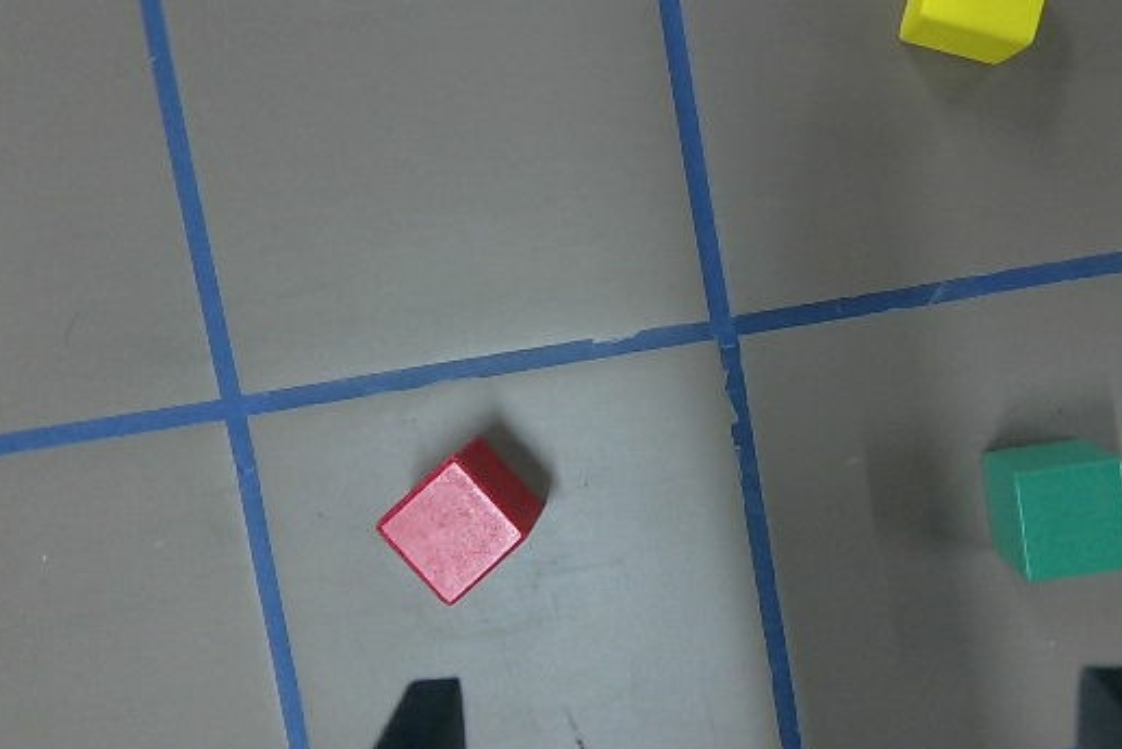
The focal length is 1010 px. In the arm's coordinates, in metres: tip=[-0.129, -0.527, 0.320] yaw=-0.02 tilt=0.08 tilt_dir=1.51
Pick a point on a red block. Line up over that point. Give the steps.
Red block: pixel (469, 513)
Going straight down, the gripper lands at: (714, 431)
Gap right in the picture ≈ -0.108 m
Gap up in the picture ≈ -0.027 m
Picture right, in the arm's axes = (cos(yaw), sin(yaw)) = (cos(-0.02), sin(-0.02)) = (1.000, -0.020)
Picture up, in the arm's axes = (-sin(yaw), cos(yaw)) = (0.020, 1.000)
Move = gap right · picture right + gap up · picture up = -0.108 · (1.000, -0.020) + (-0.027) · (0.020, 1.000) = (-0.109, -0.025) m
New position = tip + move = (-0.129, -0.527) + (-0.109, -0.025) = (-0.238, -0.552) m
Length of the move = √((-0.109)² + (-0.025)²) = 0.112 m
Lined up before moving (within 0.02 m)? 0.112 ≥ 0.02, so no
